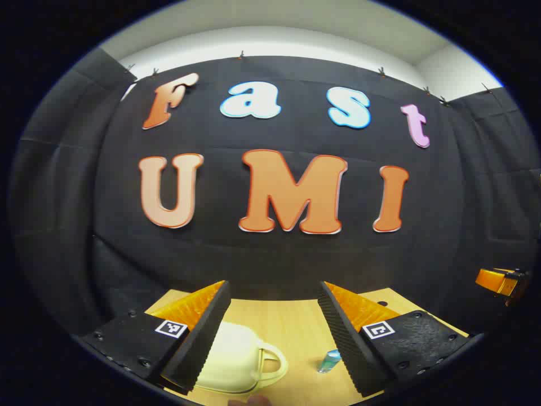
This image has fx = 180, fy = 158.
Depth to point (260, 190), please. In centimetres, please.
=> 60.3 cm.
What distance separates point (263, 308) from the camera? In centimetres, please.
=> 64.5 cm.
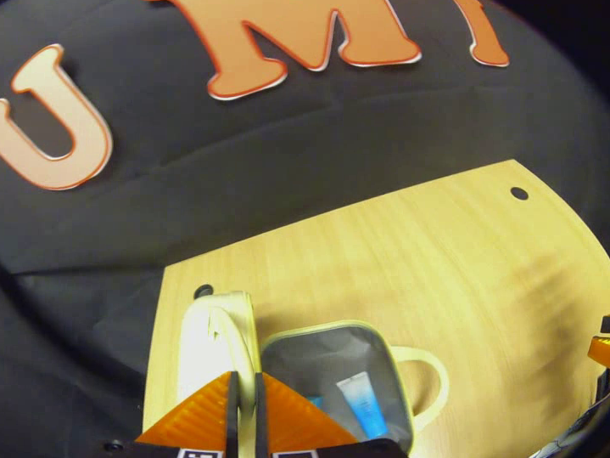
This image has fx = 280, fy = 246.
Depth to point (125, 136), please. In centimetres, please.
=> 34.1 cm.
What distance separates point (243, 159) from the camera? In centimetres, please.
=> 44.9 cm.
